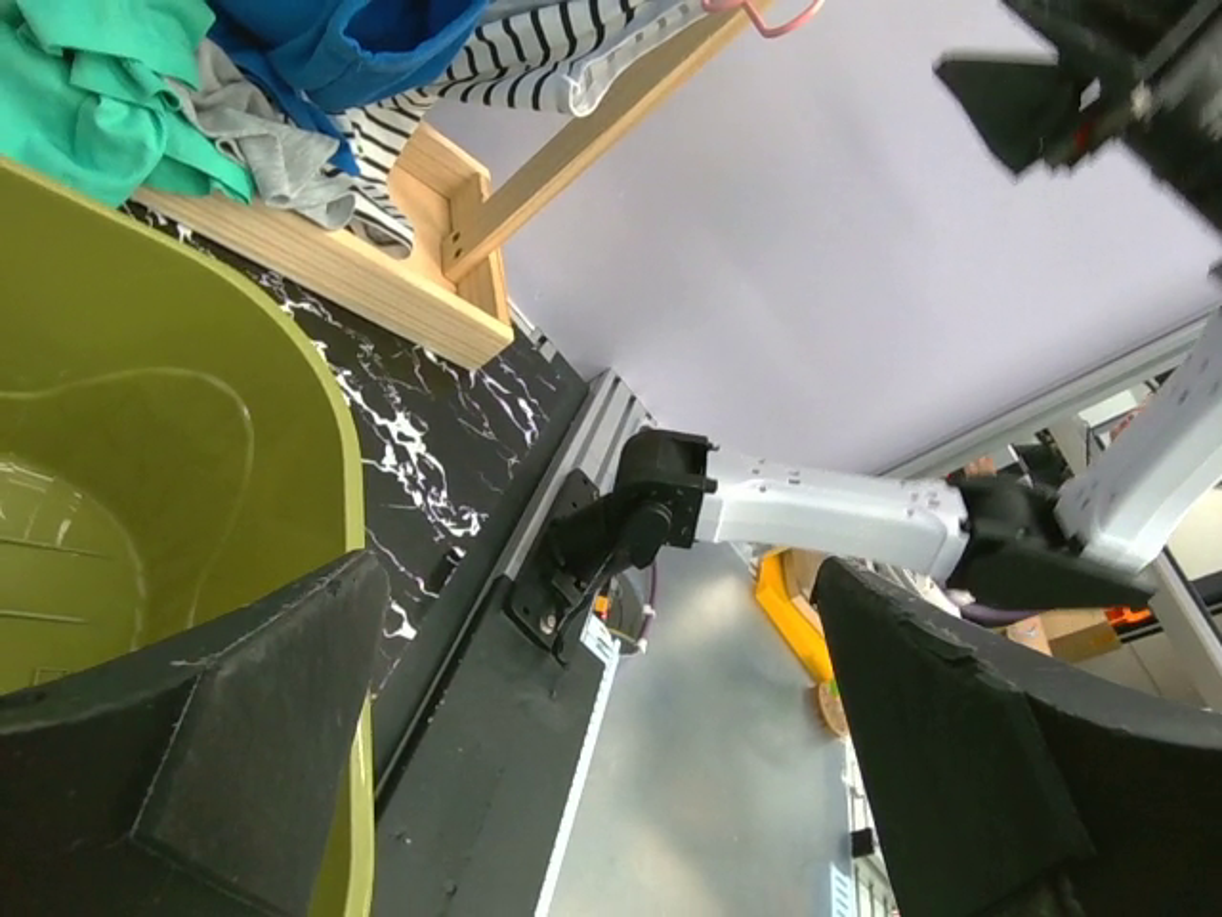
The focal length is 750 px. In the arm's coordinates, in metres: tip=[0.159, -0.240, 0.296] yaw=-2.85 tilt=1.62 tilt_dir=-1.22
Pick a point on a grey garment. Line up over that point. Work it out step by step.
Grey garment: pixel (287, 157)
Spot straight below the gripper: (55, 865)
Gap right in the image ~ -0.083 m (as if seen from straight overhead; perspective puts the point's pixel right of the landing spot)
Gap up in the image ~ 0.377 m
Image right, in the arm's axes = (cos(yaw), sin(yaw)) = (cos(-2.85), sin(-2.85)) = (-0.958, -0.287)
Image up, in the arm's axes = (-sin(yaw), cos(yaw)) = (0.287, -0.958)
Move = gap right * image right + gap up * image up = -0.083 * (-0.958, -0.287) + 0.377 * (0.287, -0.958) = (0.188, -0.337) m
Target = tip + move = (0.159, -0.240) + (0.188, -0.337) = (0.347, -0.577) m
Length of the move = sqrt(0.188**2 + (-0.337)**2) = 0.386 m
Lined up to begin with (within 0.02 m)? 0.386 >= 0.02, so no
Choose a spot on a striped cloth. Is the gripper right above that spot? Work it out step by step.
Striped cloth: pixel (537, 56)
Spot straight below the gripper: (55, 865)
Gap right in the image ~ -0.008 m (as if seen from straight overhead; perspective puts the point's pixel right of the landing spot)
Gap up in the image ~ 0.432 m
Image right, in the arm's axes = (cos(yaw), sin(yaw)) = (cos(-2.85), sin(-2.85)) = (-0.958, -0.287)
Image up, in the arm's axes = (-sin(yaw), cos(yaw)) = (0.287, -0.958)
Move = gap right * image right + gap up * image up = -0.008 * (-0.958, -0.287) + 0.432 * (0.287, -0.958) = (0.132, -0.412) m
Target = tip + move = (0.159, -0.240) + (0.132, -0.412) = (0.291, -0.652) m
Length of the move = sqrt(0.132**2 + (-0.412)**2) = 0.433 m
Lined up (within 0.02 m)? 0.433 >= 0.02, so no
